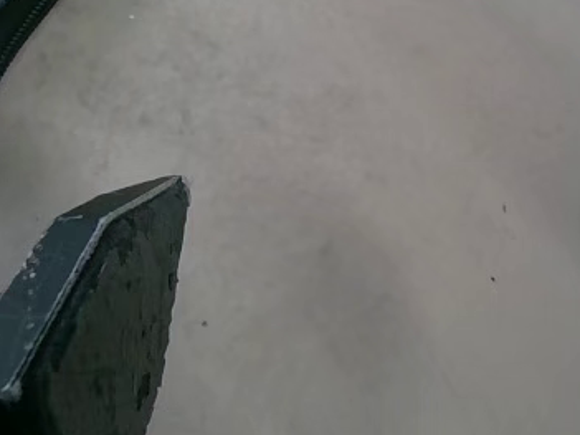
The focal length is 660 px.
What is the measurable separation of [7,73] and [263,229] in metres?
0.072

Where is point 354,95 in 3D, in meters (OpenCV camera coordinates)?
(0.019, -0.036, 0.191)

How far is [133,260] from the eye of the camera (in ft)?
0.265

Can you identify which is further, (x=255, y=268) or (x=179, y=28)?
(x=179, y=28)

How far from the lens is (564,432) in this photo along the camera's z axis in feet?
0.538

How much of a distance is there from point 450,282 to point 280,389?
0.178 ft

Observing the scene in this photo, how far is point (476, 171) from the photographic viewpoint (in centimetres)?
19.2

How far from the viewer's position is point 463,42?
0.215 meters

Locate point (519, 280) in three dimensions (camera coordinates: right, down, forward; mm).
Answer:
(64, 17, 180)

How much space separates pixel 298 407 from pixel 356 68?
10.0 centimetres

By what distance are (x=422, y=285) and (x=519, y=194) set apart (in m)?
0.048

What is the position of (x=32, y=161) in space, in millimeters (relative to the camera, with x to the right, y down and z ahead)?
(-58, -13, 155)

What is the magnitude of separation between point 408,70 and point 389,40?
12 mm

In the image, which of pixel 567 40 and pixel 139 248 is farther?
pixel 567 40

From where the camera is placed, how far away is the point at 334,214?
6.77 inches

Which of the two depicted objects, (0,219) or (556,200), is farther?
(556,200)

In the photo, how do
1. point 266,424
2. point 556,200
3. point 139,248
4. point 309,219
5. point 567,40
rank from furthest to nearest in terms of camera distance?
1. point 567,40
2. point 556,200
3. point 309,219
4. point 266,424
5. point 139,248

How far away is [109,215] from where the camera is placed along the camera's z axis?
7.7 cm

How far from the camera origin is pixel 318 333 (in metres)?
0.157

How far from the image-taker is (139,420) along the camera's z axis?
85 mm

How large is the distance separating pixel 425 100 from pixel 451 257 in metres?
0.052

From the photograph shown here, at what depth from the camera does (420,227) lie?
7.01 inches

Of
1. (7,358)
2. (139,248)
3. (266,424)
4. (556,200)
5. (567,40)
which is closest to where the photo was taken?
(7,358)
